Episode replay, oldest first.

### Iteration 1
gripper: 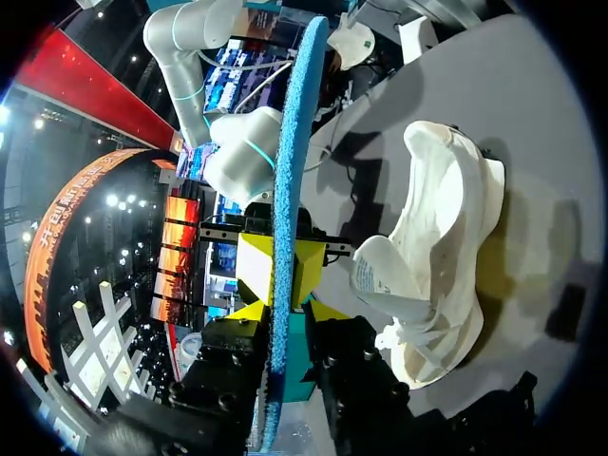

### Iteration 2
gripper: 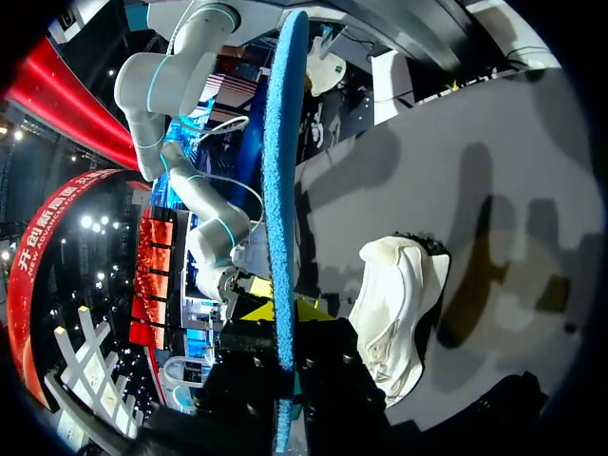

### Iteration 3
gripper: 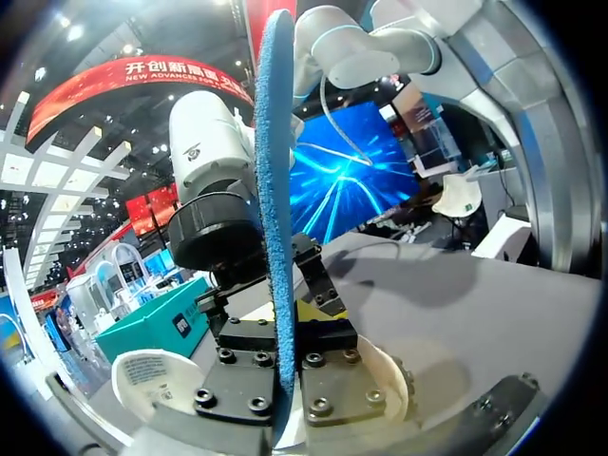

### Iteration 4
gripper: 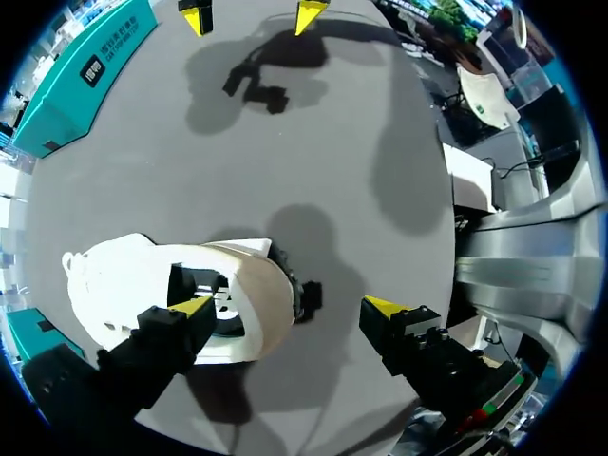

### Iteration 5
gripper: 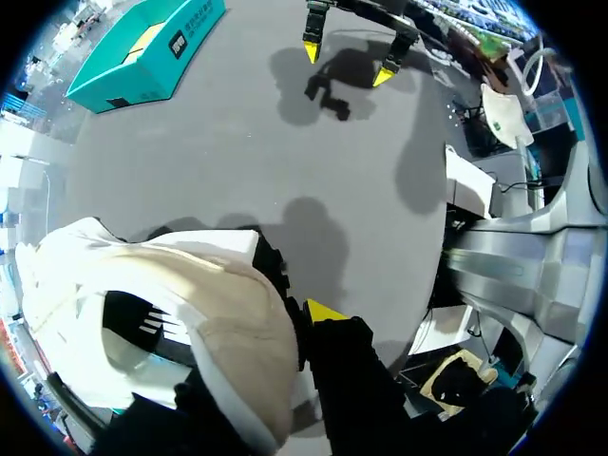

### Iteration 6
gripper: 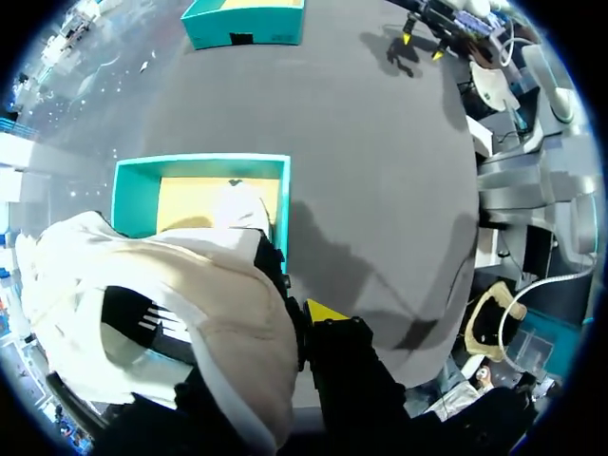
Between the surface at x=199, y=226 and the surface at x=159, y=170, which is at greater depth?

It's the surface at x=199, y=226.

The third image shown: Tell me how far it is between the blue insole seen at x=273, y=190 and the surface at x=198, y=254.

Straight line: 3.7in.

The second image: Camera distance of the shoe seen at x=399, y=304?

Looks like 7.3in.

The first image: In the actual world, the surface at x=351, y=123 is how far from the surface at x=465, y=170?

Approximately 18.6in.

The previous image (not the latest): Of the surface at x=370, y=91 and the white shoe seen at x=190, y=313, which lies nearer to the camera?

The white shoe seen at x=190, y=313.

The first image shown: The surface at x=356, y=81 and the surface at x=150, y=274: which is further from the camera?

The surface at x=150, y=274, by depth.

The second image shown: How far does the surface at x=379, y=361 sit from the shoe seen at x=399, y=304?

It's about 2.9in.

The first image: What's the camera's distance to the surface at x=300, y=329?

Its depth is about 15.9in.

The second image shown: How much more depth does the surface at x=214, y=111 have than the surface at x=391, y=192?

My estimate is 66.2in.

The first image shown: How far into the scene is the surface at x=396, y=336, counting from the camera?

About 6.5in.

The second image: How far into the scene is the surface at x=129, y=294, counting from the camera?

The depth is 181.6in.

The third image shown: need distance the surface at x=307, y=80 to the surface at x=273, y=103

~16.0in

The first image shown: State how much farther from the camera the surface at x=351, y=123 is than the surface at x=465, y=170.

Close to 15.7in.

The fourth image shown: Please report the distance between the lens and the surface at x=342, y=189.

Somewhere near 8.5in.

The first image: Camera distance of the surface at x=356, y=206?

Maybe 17.5in.

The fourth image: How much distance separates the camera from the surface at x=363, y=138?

About 8.8in from the camera.

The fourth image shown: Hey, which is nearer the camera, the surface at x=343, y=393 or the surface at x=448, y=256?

The nearer one is the surface at x=343, y=393.

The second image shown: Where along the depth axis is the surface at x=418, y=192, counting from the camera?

Close to 10.9in.

